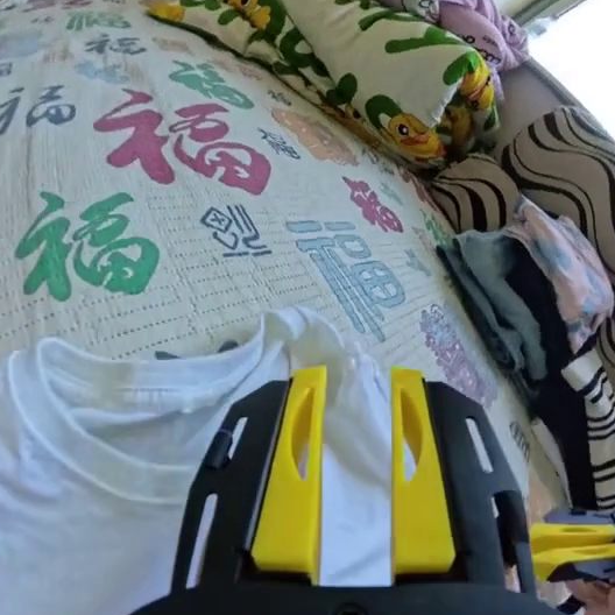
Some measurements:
(1) Is the point at (101, 578) more distant from the camera than 50 mm? Write 1 for yes and 0 for no.
Solution: 1
(2) How far from the camera would you say the point at (152, 263) is?
Solution: 238 mm
(3) I want to know how far the point at (382, 199) is from the camera.
Solution: 589 mm
(4) What depth does the camera see the point at (363, 311) at?
Solution: 349 mm
(5) The point at (254, 446) — depth?
Solution: 83 mm
(6) Quick one: the point at (114, 283) or the point at (338, 214), which is farther out from the camera?
Solution: The point at (338, 214)
(7) For the log: distance between the point at (101, 578) and the point at (382, 199)?
Solution: 631 mm
